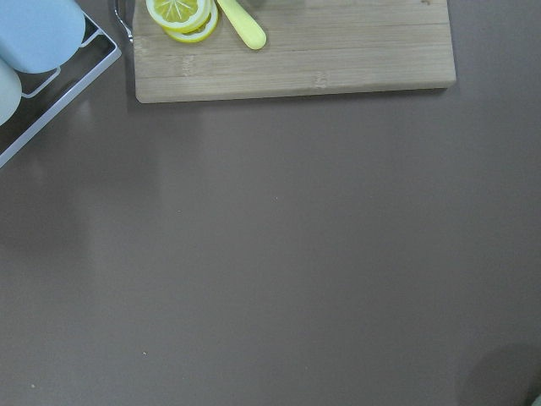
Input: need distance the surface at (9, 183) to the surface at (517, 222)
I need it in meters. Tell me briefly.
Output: roughly 0.532 m
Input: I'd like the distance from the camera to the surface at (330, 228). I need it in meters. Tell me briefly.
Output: It's 0.411 m away.
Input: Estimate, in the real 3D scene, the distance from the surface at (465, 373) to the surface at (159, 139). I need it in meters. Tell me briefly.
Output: It comes to 0.400 m.
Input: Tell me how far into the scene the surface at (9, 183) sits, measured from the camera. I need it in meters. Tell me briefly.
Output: The surface at (9, 183) sits about 0.397 m away.
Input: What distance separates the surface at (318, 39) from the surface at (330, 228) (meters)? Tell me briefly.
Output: Somewhere around 0.199 m.
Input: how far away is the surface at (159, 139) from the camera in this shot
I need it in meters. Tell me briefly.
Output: Its depth is about 0.408 m.
